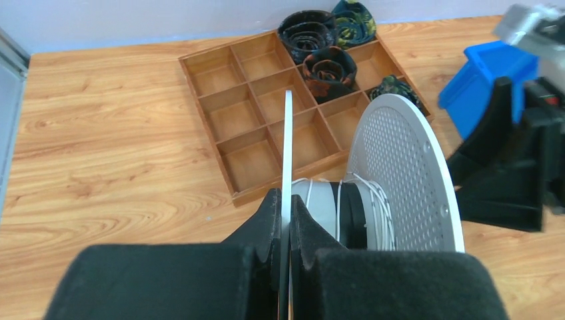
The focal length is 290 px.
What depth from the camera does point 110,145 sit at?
0.455 meters

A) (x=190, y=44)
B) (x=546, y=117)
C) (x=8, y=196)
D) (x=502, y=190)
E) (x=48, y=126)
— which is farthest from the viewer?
(x=190, y=44)

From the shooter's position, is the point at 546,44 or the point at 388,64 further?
the point at 388,64

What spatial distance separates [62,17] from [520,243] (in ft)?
2.688

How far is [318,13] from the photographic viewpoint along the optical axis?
0.485 m

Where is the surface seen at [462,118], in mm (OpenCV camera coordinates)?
(301, -77, 492)

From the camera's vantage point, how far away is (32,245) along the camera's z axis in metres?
0.392

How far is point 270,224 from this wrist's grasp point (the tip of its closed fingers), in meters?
0.052

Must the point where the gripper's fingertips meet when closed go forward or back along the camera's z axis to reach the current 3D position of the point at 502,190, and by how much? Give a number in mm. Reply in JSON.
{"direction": "forward", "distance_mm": 79}

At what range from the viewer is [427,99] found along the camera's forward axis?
0.531 metres

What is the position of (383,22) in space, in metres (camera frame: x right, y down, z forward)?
(0.200, -0.294, 0.597)

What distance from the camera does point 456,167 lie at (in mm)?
289

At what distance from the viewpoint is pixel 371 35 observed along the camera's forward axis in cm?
50.4

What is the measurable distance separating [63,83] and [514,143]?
635 millimetres

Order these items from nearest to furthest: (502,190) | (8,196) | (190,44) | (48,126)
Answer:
(502,190), (8,196), (48,126), (190,44)

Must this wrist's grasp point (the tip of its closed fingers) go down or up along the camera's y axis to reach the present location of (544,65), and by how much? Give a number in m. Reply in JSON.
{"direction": "up", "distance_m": 0.089}

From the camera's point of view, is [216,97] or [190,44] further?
[190,44]

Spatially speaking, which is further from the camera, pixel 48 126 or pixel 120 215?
pixel 48 126

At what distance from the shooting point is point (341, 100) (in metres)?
0.464

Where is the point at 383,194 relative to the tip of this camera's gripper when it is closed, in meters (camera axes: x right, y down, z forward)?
(0.056, 0.000, 0.018)

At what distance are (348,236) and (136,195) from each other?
1.226ft

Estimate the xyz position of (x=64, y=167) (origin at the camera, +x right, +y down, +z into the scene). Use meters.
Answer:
(-0.344, 0.006, 0.437)

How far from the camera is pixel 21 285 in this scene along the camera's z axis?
0.373 meters

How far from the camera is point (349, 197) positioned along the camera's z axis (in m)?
0.173

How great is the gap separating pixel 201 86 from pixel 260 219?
0.452 m

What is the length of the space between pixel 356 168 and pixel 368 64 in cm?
39.4
